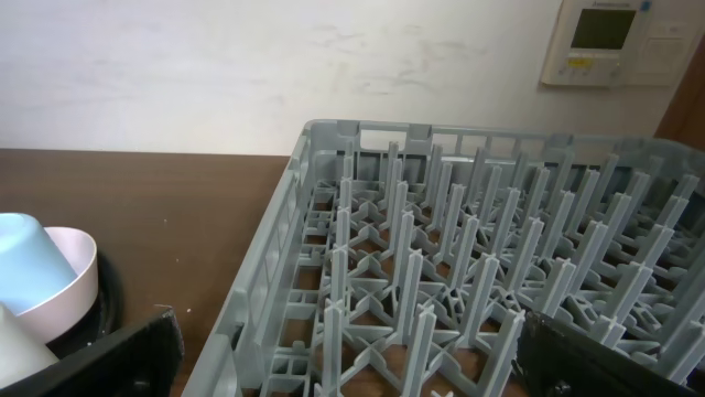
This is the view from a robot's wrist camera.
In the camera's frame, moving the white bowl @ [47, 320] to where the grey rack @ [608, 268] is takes 48cm to the right, 2cm up and 10cm forward.
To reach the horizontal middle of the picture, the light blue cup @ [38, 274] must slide right.
